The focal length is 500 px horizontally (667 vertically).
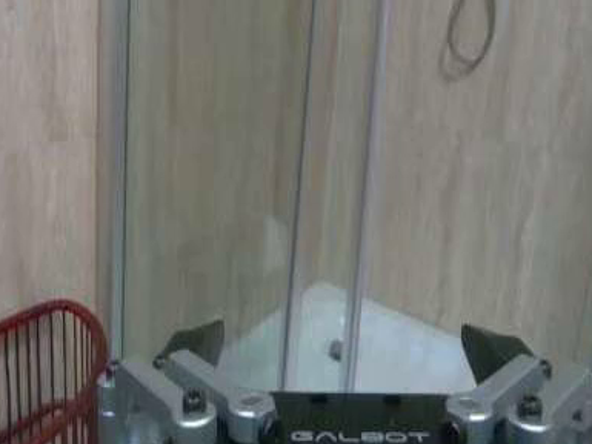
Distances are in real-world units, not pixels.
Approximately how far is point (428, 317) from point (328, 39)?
934mm

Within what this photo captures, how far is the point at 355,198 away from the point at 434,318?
2.716 ft

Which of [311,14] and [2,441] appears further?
[2,441]

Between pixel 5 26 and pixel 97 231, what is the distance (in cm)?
30.1

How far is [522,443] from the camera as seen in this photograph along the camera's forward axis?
128 millimetres

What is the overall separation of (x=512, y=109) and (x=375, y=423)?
1.30 m

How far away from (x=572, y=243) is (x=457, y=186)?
1.011ft

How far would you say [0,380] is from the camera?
0.83 metres

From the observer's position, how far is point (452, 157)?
137.0cm

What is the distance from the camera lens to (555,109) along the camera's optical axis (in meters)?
1.23

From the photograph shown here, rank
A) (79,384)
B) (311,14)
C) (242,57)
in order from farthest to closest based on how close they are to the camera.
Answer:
(79,384), (242,57), (311,14)

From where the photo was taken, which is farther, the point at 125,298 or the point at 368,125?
the point at 125,298

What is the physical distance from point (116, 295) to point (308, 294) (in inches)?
15.14

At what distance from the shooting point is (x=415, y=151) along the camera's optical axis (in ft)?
4.66

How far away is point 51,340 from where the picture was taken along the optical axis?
88.4cm

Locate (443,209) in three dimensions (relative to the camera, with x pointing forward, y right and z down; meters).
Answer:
(1.400, 0.422, -0.027)

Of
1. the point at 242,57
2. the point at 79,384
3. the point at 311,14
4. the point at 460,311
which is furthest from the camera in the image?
the point at 460,311

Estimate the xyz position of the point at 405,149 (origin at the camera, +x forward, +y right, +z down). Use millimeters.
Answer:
(1435, 321, -158)

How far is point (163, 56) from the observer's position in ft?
2.71

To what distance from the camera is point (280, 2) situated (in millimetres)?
700

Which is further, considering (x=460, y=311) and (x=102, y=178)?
(x=460, y=311)

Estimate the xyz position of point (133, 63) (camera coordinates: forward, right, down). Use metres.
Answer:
(0.859, -0.277, -0.204)

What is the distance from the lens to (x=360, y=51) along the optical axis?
0.67 meters
